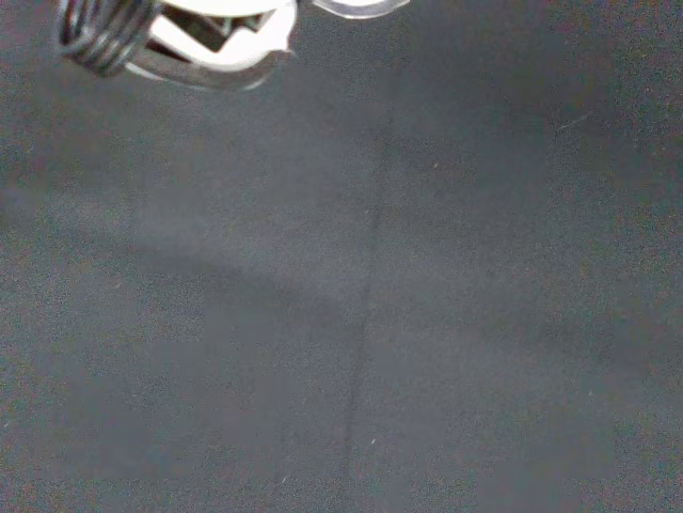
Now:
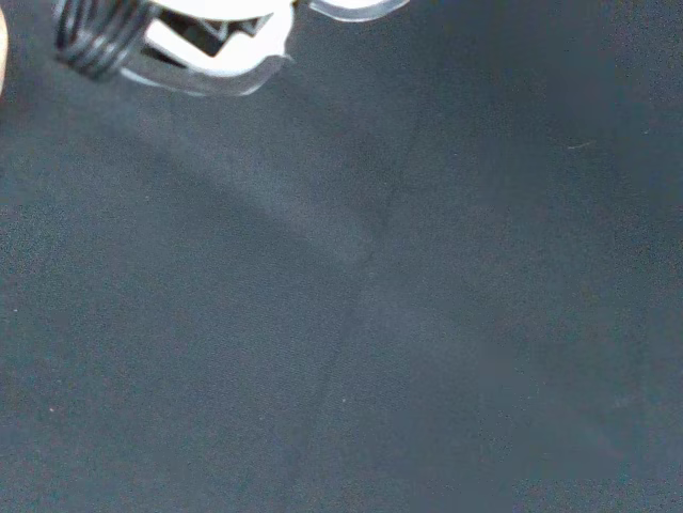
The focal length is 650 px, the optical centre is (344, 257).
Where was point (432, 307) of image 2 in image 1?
[449, 324]
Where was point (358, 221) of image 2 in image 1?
[345, 257]
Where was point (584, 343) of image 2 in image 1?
[638, 322]
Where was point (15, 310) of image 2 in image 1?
[2, 429]
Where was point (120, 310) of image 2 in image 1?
[108, 405]
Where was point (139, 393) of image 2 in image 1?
[144, 486]
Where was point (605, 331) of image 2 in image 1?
[660, 304]
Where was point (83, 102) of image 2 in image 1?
[38, 214]
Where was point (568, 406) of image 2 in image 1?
[639, 395]
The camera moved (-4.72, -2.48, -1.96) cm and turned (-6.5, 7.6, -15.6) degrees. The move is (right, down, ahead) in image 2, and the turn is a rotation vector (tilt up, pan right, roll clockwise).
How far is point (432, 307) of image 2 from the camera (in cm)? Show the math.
Match in image 1: (449, 324)
Lens distortion: small
Without the rotation = (449, 324) rotated by (6.5, -7.6, 15.6) degrees = (351, 264)
Parallax in x = 351 - 432 = -81 px
Pixels from centre = 351 - 344 = 7 px
Depth = (focal length * move right - pixels from centre * move ahead) / parallax = (650 * (-4.72) - 7 * (-1.96)) / (-81) = (-3068 - (-13.72)) / (-81) = -3054.28 / (-81) = 37.7 cm
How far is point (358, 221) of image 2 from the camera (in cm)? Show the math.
Match in image 1: (345, 257)
Lens distortion: small
Without the rotation = (345, 257) rotated by (6.5, -7.6, 15.6) degrees = (269, 172)
Parallax in x = 269 - 358 = -89 px
Pixels from centre = 269 - 344 = -75 px
Depth = (focal length * move right - pixels from centre * move ahead) / parallax = (650 * (-4.72) - (-75) * (-1.96)) / (-89) = (-3068 - 147) / (-89) = -3215 / (-89) = 36.1 cm
